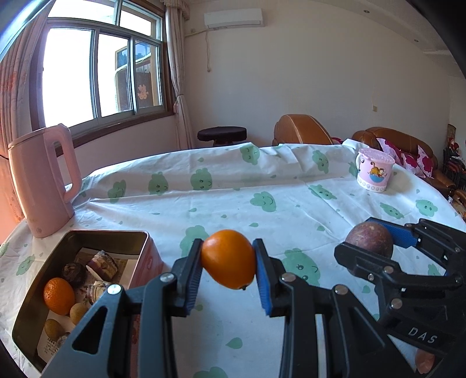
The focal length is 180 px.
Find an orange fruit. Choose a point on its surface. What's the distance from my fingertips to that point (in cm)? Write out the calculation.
Where the fingertips would meet: at (227, 245), depth: about 13.1 cm
Orange fruit: at (227, 253), depth: about 9.7 cm
Forward = object depth - fingertip depth = 9.7 - 13.1 = -3.4 cm
Right of the fingertips: about 0.0 cm
Down from the fingertips: about -0.4 cm
Straight-line distance = sqrt(forward^2 + right^2 + down^2) = sqrt((-3.4)^2 + 0.0^2 + (-0.4)^2) = 3.4 cm
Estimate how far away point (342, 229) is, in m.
0.224
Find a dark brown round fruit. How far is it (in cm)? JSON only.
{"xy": [371, 236], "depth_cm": 9.5}
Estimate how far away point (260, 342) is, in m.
0.112
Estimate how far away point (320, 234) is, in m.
0.223
